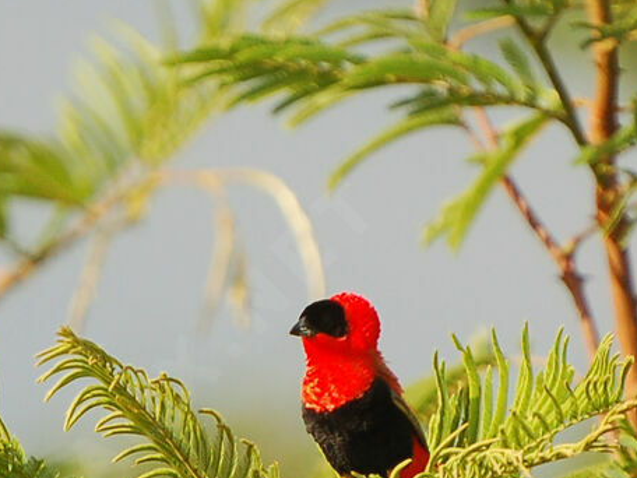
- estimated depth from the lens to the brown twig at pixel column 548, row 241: 117.6 centimetres
